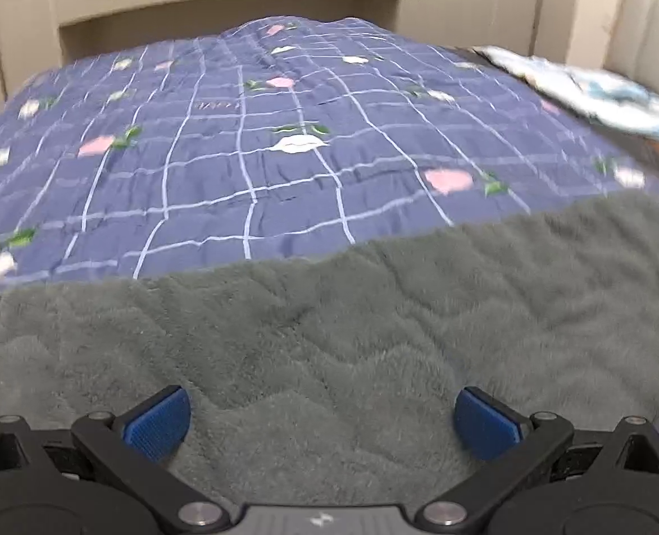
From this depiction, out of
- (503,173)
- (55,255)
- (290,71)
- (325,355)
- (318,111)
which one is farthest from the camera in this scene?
(290,71)

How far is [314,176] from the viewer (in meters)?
0.329

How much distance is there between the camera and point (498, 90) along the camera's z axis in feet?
1.867

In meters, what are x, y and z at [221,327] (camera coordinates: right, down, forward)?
(-0.043, 0.023, 0.161)

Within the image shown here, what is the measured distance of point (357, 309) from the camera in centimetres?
17.5

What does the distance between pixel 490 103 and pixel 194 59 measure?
22.67 inches

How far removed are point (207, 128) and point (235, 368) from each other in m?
0.341

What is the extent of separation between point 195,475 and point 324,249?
16.1cm

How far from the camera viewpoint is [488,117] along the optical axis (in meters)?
0.463

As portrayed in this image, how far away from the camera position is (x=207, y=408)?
0.462ft

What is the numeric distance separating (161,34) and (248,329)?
5.749ft

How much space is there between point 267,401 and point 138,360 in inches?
2.11

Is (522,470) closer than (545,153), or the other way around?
(522,470)

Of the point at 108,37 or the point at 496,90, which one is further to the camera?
the point at 108,37

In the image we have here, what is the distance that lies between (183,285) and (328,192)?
0.165 meters

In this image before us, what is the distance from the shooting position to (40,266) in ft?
0.764

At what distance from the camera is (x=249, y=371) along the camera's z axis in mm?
152

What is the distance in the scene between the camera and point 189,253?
250 mm

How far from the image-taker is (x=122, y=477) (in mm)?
64

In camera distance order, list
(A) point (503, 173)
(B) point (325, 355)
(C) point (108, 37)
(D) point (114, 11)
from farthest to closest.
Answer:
(C) point (108, 37), (D) point (114, 11), (A) point (503, 173), (B) point (325, 355)

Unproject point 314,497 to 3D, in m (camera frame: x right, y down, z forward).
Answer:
(-0.005, 0.075, 0.122)

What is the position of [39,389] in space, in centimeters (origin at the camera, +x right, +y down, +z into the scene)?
(-11.7, 4.7, 13.2)

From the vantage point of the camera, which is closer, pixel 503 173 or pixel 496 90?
pixel 503 173
